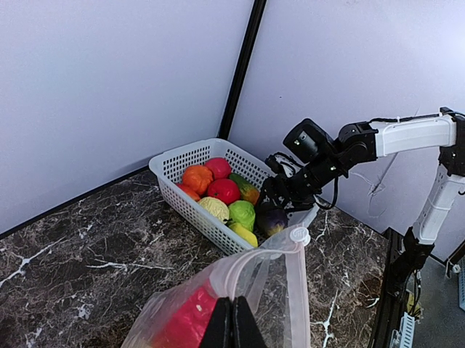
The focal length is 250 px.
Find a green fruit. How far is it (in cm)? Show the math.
Location: (241, 210)
Endpoints: (229, 215), (254, 215)
Apparent span = 254 - 229 = 25 px
Physical span: about 5.7 cm
Depth = focal length * physical span / apparent span = 250 * 5.7 / 25 = 57.0 cm
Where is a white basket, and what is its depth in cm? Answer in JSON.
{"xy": [168, 166], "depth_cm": 59.8}
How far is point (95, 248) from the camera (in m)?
0.434
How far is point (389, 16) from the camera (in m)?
0.509
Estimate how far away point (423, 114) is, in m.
0.556
